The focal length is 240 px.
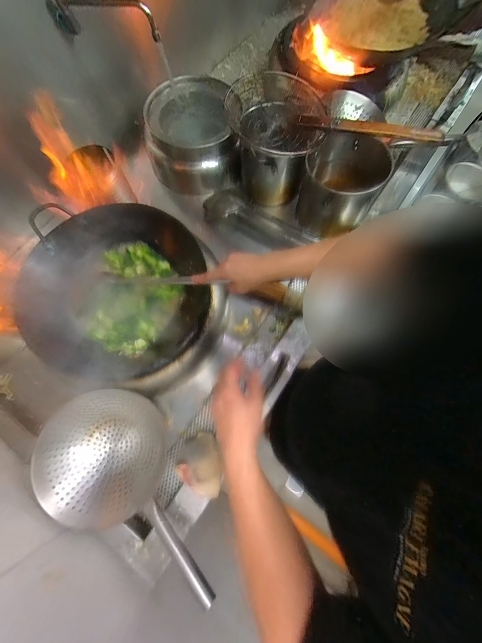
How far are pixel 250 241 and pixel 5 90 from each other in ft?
3.659

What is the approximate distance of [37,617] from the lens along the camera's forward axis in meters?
0.414

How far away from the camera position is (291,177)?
0.760m

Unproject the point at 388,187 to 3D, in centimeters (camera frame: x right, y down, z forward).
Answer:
(52.2, -47.5, 86.4)

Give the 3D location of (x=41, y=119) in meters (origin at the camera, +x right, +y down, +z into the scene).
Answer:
(-0.445, -0.450, 0.545)

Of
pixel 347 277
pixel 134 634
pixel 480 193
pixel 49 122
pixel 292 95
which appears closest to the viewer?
pixel 347 277

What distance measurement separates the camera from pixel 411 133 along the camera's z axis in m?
0.703

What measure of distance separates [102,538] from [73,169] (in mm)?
890

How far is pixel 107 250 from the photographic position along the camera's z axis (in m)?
0.685

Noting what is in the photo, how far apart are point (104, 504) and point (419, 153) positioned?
148.5 centimetres

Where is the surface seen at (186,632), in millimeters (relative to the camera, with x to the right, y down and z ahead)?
(-120, 686, 539)

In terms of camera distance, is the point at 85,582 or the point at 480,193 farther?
the point at 480,193

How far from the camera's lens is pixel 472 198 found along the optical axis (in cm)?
68.1

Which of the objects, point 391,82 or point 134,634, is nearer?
point 134,634

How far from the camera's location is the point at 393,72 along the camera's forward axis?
86.1cm

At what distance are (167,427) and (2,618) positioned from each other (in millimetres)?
377

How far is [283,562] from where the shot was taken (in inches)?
11.55

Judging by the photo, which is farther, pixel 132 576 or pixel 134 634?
pixel 132 576

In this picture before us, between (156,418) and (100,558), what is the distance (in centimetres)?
30.4

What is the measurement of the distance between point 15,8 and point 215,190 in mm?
757

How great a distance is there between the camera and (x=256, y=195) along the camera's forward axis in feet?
3.035

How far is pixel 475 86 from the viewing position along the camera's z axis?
1010 mm

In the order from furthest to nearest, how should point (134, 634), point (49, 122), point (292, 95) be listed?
point (292, 95), point (49, 122), point (134, 634)
